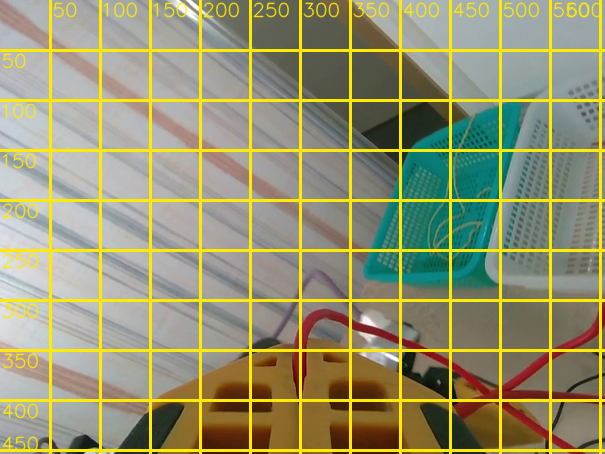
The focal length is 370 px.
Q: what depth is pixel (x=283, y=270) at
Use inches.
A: 34.9 inches.
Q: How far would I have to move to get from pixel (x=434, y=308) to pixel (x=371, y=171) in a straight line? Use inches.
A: 18.0 inches.
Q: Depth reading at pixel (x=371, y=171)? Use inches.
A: 40.3 inches.
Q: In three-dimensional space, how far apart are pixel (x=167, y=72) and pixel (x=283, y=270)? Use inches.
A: 20.2 inches.
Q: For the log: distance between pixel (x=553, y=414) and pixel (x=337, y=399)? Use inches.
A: 20.0 inches.
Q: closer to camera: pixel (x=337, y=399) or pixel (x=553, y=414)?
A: Pixel (x=337, y=399).
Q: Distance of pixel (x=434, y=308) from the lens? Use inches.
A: 26.9 inches.
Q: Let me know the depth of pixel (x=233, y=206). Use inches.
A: 33.3 inches.
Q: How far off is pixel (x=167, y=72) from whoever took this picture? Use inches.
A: 31.7 inches.
